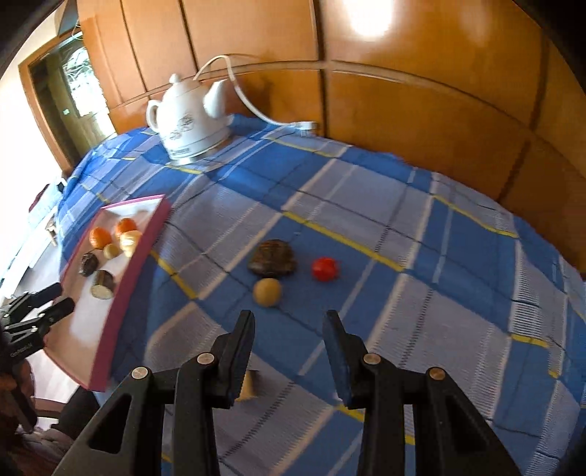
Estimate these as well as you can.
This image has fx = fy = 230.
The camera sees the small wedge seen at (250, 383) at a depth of 16 centimeters.
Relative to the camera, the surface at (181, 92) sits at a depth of 32 centimeters.
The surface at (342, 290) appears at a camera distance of 23 centimeters.
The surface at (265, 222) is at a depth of 29 centimeters.
